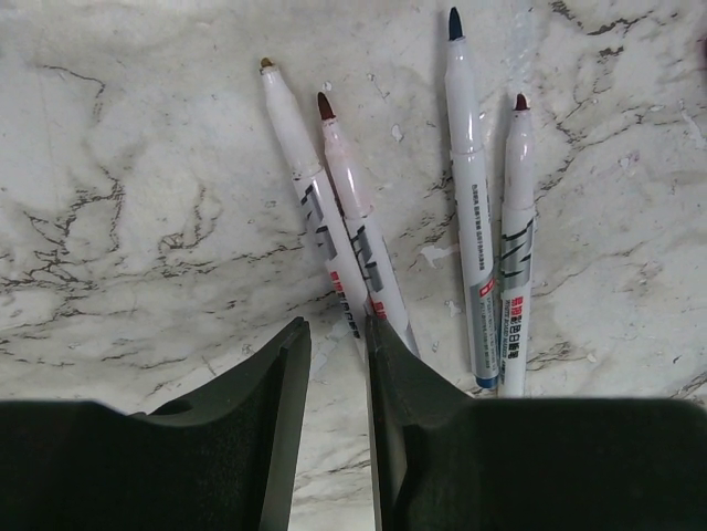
Tell me the distance between the camera and the point at column 241, row 395. No need to be exact.
Answer: ~80 mm
Camera-to-point at column 14, row 271 range? No need to be exact.
Answer: ~135 mm
The point at column 531, row 294 and the point at column 636, row 112: which one is nearer to the camera?
Answer: the point at column 636, row 112
When you look at this photo, can you tell me which of the two, the point at column 242, row 31 or the point at column 324, row 383, is positioned farther away from the camera that took it?
Answer: the point at column 324, row 383
Find the real distance, not the image one, between the point at column 242, row 31 and the point at column 324, row 383. No need to be exact.
Answer: ~127 mm
How far into the scene is the point at column 452, row 188, counting from the camera? No need to be exact.
Answer: ~137 mm
